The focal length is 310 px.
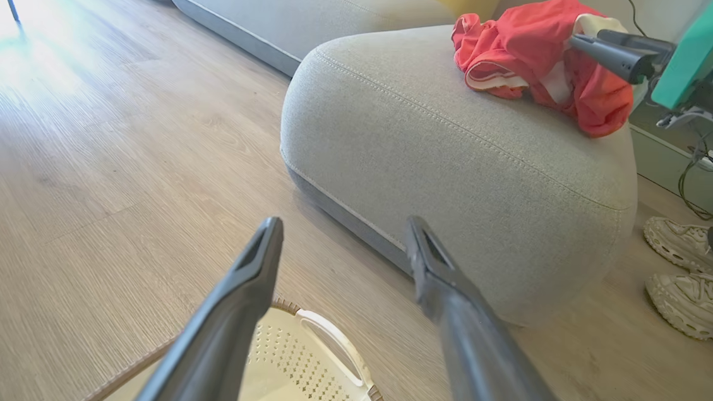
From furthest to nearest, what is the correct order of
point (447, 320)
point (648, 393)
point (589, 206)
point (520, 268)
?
1. point (648, 393)
2. point (520, 268)
3. point (589, 206)
4. point (447, 320)

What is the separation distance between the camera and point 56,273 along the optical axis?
1.542ft

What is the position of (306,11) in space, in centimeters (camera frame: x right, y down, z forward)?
(-15.1, -56.9, 89.5)

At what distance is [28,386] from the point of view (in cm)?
36.8

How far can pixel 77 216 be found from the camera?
54.5 centimetres

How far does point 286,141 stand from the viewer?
0.59m

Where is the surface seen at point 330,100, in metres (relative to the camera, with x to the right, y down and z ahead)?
(-0.042, -0.160, 0.487)

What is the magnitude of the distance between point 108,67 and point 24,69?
203mm

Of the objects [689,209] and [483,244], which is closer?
[483,244]

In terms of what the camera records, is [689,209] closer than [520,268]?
No

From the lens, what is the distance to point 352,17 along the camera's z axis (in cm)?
82.2

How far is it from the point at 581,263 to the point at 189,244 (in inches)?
24.22

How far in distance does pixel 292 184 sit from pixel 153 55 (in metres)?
0.75

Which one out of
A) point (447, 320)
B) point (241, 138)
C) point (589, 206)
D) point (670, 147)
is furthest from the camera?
point (670, 147)

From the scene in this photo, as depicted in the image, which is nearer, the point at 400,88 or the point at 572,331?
the point at 400,88

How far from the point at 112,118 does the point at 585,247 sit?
1.00 meters

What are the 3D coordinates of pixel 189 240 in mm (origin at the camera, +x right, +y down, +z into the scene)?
(-311, 74, 571)

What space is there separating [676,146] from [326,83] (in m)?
1.49

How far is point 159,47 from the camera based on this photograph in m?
1.06

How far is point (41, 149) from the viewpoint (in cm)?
62.4

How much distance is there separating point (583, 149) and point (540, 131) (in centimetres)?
5.7

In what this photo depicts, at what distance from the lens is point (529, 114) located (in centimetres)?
42.4

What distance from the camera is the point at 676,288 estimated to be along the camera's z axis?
714 mm
